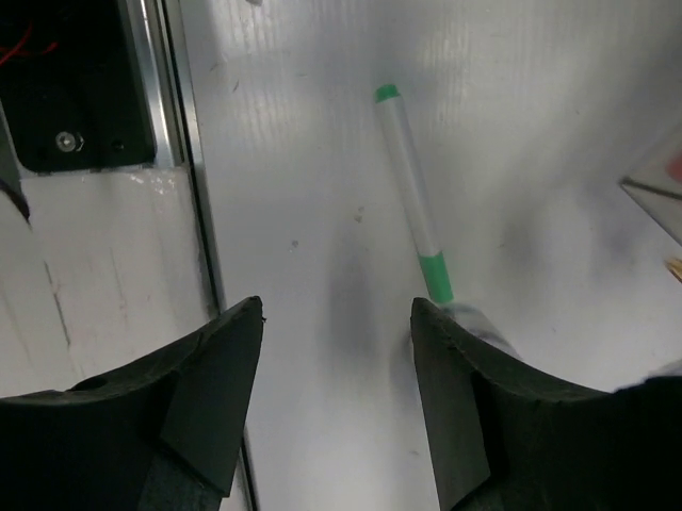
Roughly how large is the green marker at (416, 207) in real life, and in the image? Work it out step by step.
True span ≈ 12.6 cm
Edges: (384, 85), (441, 302)
Span in pixels = √((441 − 384)² + (302 − 85)²) = 224 px
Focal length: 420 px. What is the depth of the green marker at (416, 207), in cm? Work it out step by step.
Distance from the camera = focal length × true span ÷ span in pixels = 420 × 12.6 ÷ 224 = 23.6 cm
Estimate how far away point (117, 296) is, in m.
0.248
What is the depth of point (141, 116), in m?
0.214
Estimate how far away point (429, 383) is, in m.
0.111
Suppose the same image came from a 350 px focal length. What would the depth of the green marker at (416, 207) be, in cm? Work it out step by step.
Distance from the camera = focal length × true span ÷ span in pixels = 350 × 12.6 ÷ 224 = 19.7 cm
